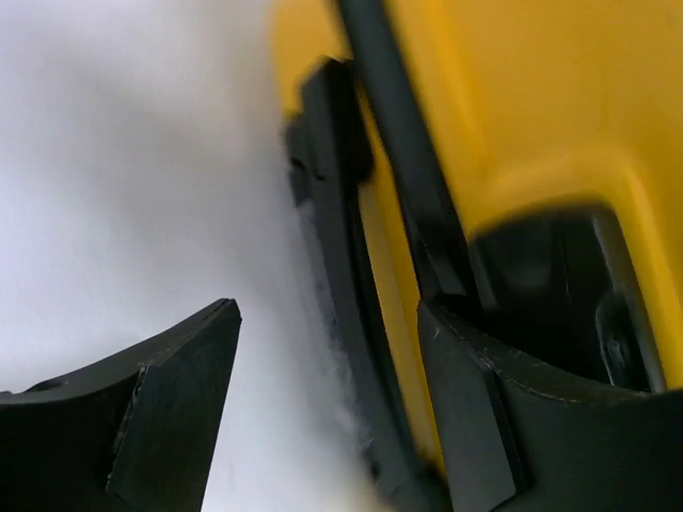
Between the surface at 442,432 and the surface at 5,148, which is further from where the shot was taken? The surface at 5,148
How far away from the viewer does the surface at 186,75 sit (millimeters)? Roughly is fine. 221 mm
In this picture, how far from the camera is the surface at 70,138 (millimeters)? Roughly is fine. 187 mm
